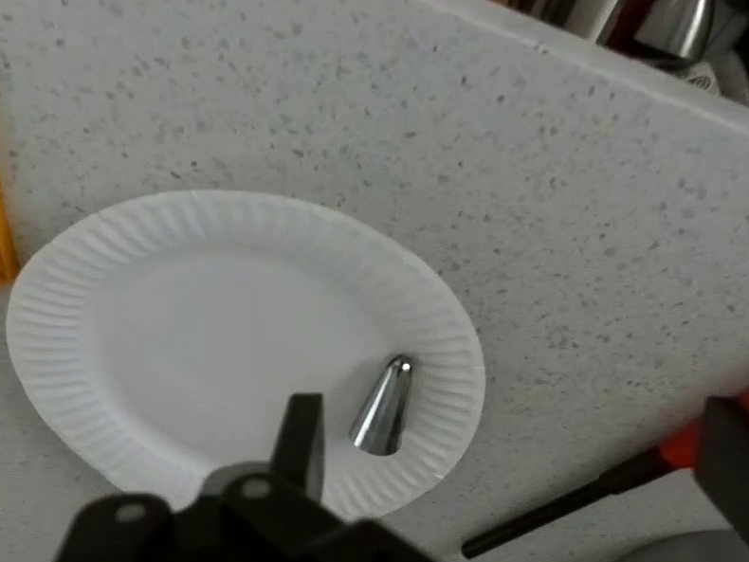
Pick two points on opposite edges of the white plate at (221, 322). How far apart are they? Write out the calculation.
Real size ≈ 22.3 cm
Edge pixels: (6, 338), (484, 366)
Size in the image = √((484 - 6)² + (366 - 338)²) = 479 px
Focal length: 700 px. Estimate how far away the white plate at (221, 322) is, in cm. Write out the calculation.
Distance from the camera = focal length · real size / size in the image = 700 · 22.3 / 479 = 32.6 cm
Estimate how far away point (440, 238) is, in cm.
29.3
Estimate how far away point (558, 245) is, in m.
0.29
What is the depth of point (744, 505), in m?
0.14
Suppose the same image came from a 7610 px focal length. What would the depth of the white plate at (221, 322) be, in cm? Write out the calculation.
Distance from the camera = focal length · real size / size in the image = 7610 · 22.3 / 479 = 354.3 cm
